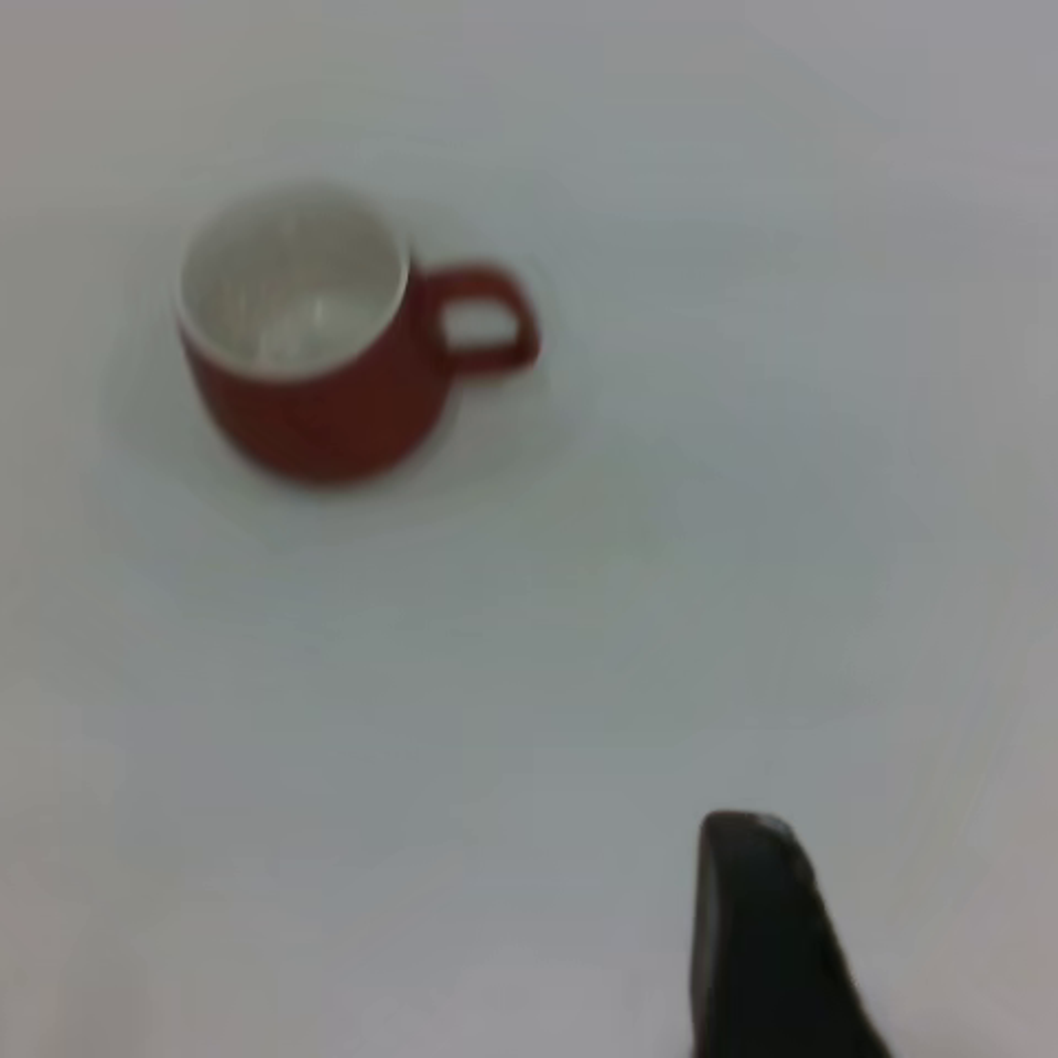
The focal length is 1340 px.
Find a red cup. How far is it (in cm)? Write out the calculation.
Pixel: (353, 384)
Endpoints: (253, 200), (426, 434)
Span in pixels = sqrt((426 - 253)^2 + (434 - 200)^2) = 291 px
Real span: about 9.9 cm
Depth = focal length * real span / span in pixels = 1340 * 9.9 / 291 = 45.6 cm
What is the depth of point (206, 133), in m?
0.562
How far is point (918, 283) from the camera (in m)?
0.499
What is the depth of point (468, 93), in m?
0.554
